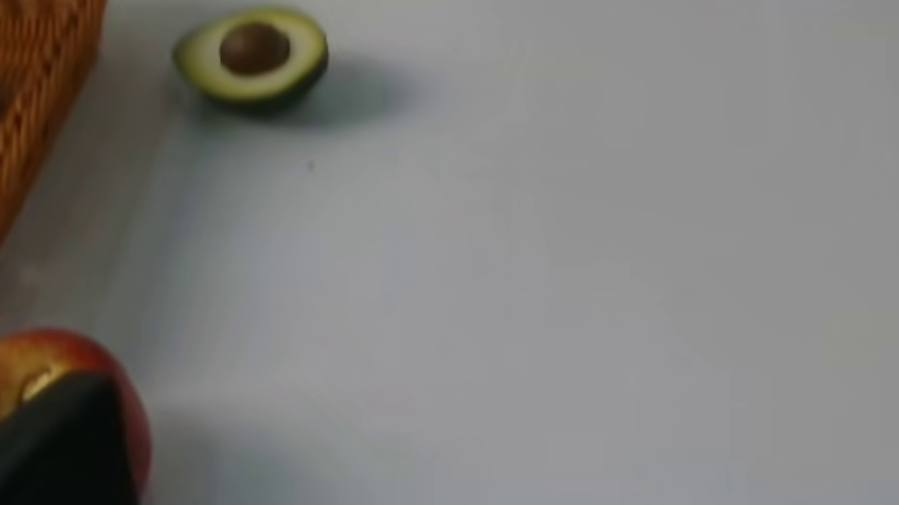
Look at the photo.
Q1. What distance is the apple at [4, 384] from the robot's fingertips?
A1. 319 millimetres.

